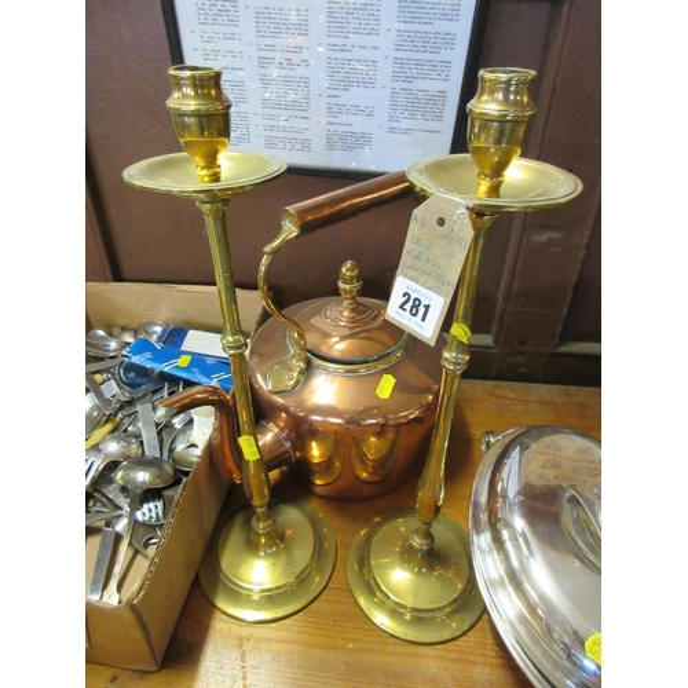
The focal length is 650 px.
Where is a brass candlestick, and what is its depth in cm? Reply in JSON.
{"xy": [425, 540], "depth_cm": 57.3}
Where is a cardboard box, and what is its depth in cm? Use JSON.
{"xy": [190, 505], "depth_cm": 54.1}
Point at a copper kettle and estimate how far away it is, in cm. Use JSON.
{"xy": [333, 376], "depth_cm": 57.1}
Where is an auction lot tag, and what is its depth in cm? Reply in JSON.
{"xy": [430, 266], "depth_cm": 42.2}
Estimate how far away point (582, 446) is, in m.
0.554
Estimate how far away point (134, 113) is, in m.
0.653
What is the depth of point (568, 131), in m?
0.613
